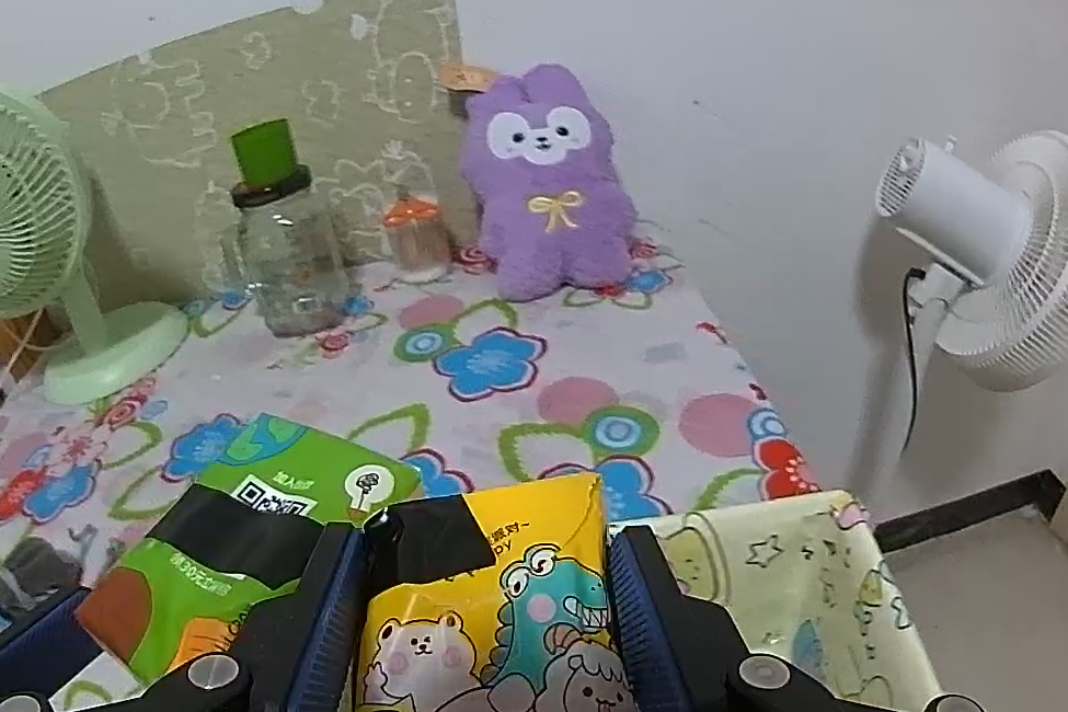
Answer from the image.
After a left-right flip of the image, is the green lid to the right or left of the purple plush bunny?
right

Suppose the purple plush bunny is to be moved into the green lid's column of the photo. Is the needed shift toward the right?
no

